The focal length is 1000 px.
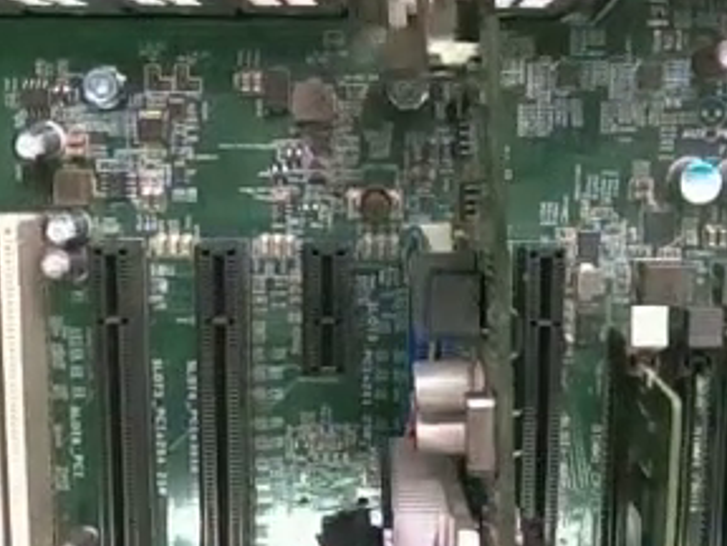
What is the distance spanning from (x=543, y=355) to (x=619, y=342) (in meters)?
0.017

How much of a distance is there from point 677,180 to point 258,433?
0.313ft

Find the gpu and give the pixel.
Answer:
(435, 499)

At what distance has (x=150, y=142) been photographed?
7.62 inches

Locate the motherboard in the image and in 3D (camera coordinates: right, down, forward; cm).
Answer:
[220,170], at (-2.8, -2.0, 19.4)

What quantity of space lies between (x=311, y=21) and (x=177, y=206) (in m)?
0.044

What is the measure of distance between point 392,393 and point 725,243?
72mm

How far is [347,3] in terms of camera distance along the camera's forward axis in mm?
176

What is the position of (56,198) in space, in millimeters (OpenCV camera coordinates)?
(-59, -15, 195)

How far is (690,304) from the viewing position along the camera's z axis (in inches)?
7.44

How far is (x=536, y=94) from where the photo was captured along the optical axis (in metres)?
0.190

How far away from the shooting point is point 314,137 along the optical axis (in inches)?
7.58

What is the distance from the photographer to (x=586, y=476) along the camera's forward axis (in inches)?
7.81

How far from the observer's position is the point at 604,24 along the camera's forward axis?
7.40 inches

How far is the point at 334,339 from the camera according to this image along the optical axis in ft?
0.624

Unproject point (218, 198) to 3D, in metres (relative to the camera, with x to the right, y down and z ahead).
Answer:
(-0.028, -0.015, 0.195)
